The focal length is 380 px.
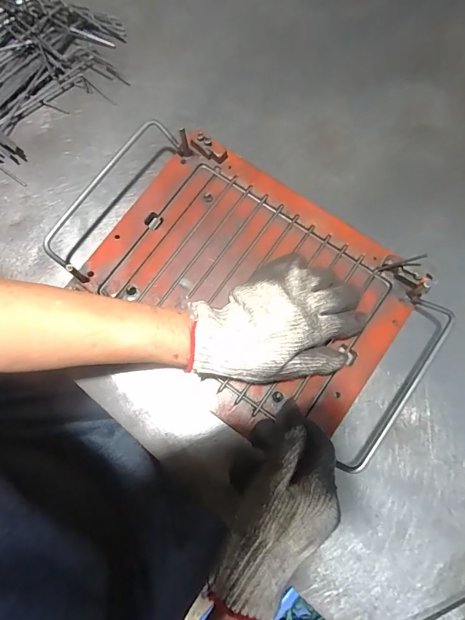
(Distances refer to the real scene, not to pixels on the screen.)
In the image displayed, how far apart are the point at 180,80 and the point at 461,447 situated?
512 mm

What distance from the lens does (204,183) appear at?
430mm

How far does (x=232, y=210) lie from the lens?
0.420 m

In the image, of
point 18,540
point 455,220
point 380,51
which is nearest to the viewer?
point 18,540

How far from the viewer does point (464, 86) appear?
0.501 metres

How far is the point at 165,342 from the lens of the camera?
1.010ft

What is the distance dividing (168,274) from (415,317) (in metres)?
0.258

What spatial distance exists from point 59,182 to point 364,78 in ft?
1.266

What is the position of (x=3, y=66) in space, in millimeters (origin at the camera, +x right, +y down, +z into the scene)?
(-271, -284, 459)

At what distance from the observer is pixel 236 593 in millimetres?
248

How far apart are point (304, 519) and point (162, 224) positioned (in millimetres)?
311

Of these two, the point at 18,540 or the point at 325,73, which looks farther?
the point at 325,73

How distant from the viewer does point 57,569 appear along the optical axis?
0.253 m

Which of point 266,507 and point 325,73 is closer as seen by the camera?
point 266,507

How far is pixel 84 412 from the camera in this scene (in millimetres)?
460

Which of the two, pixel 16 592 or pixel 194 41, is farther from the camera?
pixel 194 41

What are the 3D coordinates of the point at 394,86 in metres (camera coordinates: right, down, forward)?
(0.195, -0.268, 0.492)

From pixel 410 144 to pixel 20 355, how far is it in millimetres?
469

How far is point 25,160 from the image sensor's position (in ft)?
1.451

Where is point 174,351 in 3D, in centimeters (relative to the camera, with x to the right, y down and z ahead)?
(-4.8, 3.5, 31.2)

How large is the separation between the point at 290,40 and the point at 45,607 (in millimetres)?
608

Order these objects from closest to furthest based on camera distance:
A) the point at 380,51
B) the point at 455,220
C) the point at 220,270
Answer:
the point at 220,270
the point at 455,220
the point at 380,51

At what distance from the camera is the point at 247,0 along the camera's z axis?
0.515 metres
